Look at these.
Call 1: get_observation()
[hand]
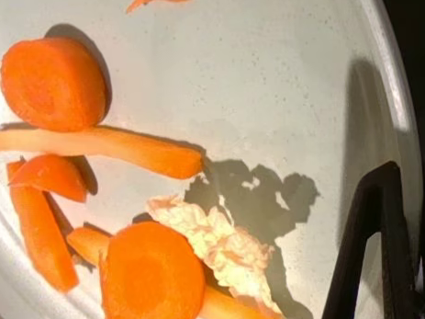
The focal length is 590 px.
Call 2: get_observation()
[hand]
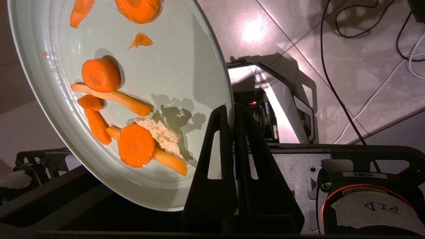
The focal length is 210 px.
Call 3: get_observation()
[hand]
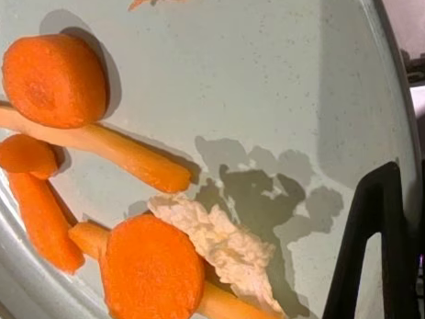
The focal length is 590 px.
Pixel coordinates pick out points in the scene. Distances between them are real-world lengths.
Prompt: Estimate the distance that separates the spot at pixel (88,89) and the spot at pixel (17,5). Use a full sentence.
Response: The distance from the spot at pixel (88,89) to the spot at pixel (17,5) is 3.6 cm.

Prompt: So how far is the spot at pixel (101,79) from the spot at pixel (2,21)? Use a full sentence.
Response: The Euclidean distance from the spot at pixel (101,79) to the spot at pixel (2,21) measures 3.9 cm.

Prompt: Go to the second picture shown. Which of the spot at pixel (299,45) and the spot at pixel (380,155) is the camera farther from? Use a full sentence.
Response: Out of the spot at pixel (299,45) and the spot at pixel (380,155), the one further from the camera is the spot at pixel (299,45).

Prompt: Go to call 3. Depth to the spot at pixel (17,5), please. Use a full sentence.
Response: The range from the camera to the spot at pixel (17,5) is 20.5 cm.

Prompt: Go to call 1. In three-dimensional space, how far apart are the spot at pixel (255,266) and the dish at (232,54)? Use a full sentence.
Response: The spot at pixel (255,266) and the dish at (232,54) are 6.5 cm apart.

